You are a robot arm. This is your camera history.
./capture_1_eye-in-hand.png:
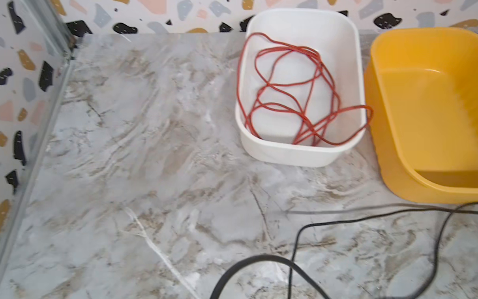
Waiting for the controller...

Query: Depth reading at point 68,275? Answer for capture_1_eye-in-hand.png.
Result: 308 millimeters
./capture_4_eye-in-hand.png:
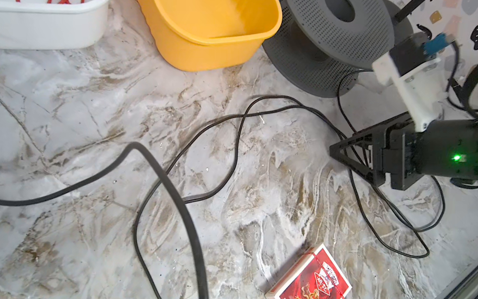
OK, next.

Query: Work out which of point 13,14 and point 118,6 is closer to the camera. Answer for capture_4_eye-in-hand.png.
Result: Point 13,14
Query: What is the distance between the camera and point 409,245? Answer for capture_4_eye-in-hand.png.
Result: 404 millimeters
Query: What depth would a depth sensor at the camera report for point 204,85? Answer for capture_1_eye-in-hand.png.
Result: 469 millimeters
